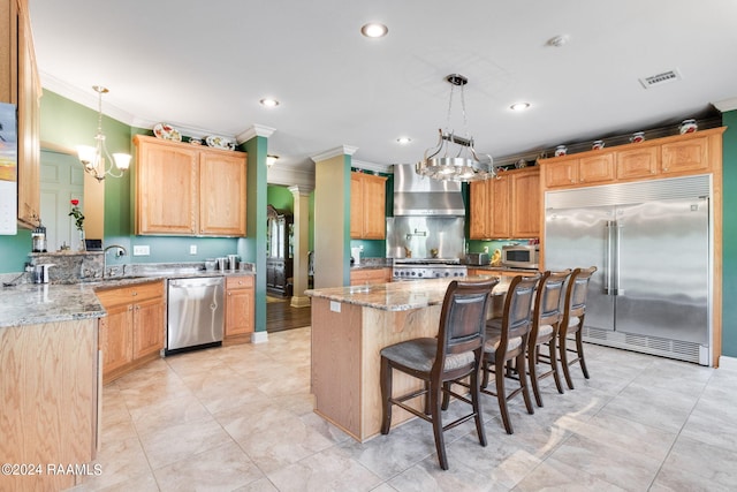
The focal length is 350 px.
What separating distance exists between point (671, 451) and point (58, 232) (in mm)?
5142

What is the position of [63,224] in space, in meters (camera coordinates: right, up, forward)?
(-2.98, 0.21, 3.45)

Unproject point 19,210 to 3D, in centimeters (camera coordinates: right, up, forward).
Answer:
(-177, 18, 179)

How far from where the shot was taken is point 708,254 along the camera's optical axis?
3.63 meters

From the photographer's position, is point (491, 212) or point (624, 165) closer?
point (624, 165)

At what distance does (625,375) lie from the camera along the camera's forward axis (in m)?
3.36

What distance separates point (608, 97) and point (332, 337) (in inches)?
136

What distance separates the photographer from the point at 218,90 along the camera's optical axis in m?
3.31

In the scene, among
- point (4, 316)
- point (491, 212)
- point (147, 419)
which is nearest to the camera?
point (4, 316)

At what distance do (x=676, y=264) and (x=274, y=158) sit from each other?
4989 millimetres

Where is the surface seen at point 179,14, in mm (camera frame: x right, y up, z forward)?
(-1198, 1464, 2229)

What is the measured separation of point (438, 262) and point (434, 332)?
353 centimetres

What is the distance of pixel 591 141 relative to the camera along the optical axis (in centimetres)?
476

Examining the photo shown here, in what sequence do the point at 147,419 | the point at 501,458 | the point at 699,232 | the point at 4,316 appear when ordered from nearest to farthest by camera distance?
the point at 4,316, the point at 501,458, the point at 147,419, the point at 699,232

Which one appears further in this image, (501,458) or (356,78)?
(356,78)

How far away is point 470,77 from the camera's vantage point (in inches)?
120

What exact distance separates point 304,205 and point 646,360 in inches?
236

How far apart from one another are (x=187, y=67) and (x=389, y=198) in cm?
422

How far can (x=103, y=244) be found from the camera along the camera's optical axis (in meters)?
3.77

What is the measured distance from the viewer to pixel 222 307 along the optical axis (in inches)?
164

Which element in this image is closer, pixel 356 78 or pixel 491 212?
pixel 356 78

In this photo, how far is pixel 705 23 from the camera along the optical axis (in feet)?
7.53

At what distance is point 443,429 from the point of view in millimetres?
1951
